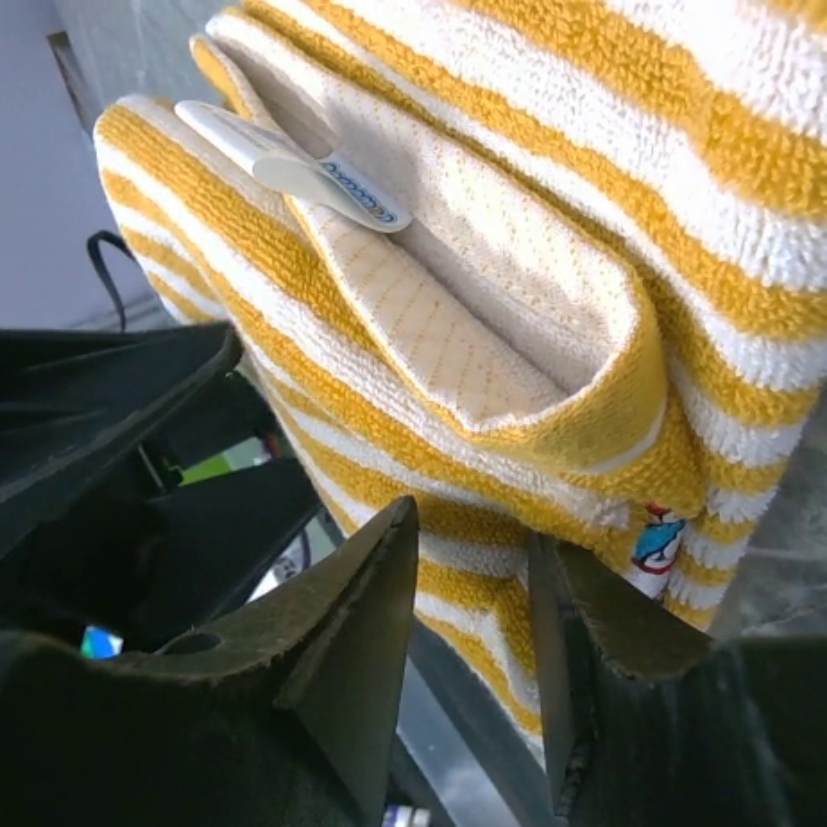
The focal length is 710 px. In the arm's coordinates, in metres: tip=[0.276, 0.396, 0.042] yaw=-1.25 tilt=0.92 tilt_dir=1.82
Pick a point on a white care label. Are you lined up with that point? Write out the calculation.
White care label: pixel (271, 156)
Spot straight below the gripper: (572, 452)
Error right in the image ≈ -0.039 m
Error up in the image ≈ 0.067 m
Image right, in the arm's axes = (cos(yaw), sin(yaw)) = (cos(-1.25), sin(-1.25)) = (0.315, -0.949)
Image up, in the arm's axes = (-sin(yaw), cos(yaw)) = (0.949, 0.315)
Move = error right · image right + error up · image up = -0.039 · (0.315, -0.949) + 0.067 · (0.949, 0.315) = (0.051, 0.058) m
Target = tip + move = (0.276, 0.396) + (0.051, 0.058) = (0.327, 0.454) m
Distance to move = √(0.051² + 0.058²) = 0.077 m
Lined up (within 0.02 m)? 0.077 ≥ 0.02, so no
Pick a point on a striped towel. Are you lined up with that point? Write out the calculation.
Striped towel: pixel (656, 192)
Spot straight below the gripper: (572, 452)
Error right in the image ≈ 0.024 m
Error up in the image ≈ 0.079 m
Image right, in the arm's axes = (cos(yaw), sin(yaw)) = (cos(-1.25), sin(-1.25)) = (0.315, -0.949)
Image up, in the arm's axes = (-sin(yaw), cos(yaw)) = (0.949, 0.315)
Move = error right · image right + error up · image up = 0.024 · (0.315, -0.949) + 0.079 · (0.949, 0.315) = (0.083, 0.002) m
Target = tip + move = (0.276, 0.396) + (0.083, 0.002) = (0.359, 0.398) m
Distance to move = √(0.083² + 0.002²) = 0.083 m
Lined up (within 0.02 m)? 0.083 ≥ 0.02, so no
